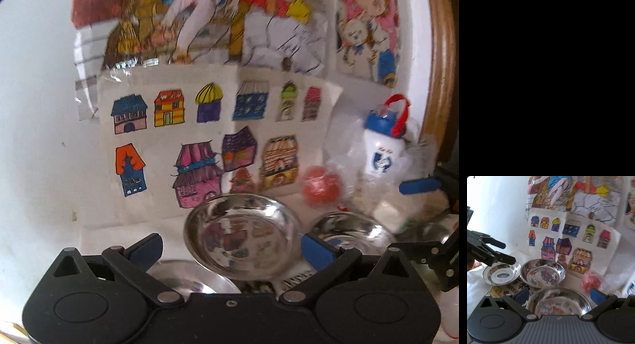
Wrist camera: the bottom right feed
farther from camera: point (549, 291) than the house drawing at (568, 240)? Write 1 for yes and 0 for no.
0
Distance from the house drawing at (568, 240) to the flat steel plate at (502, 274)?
approx. 11.5 inches
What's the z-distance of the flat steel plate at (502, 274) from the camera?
approx. 13.4 inches
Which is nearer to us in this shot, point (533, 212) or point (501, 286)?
point (501, 286)
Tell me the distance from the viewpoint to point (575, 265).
approx. 14.2 inches
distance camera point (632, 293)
approx. 7.0 inches
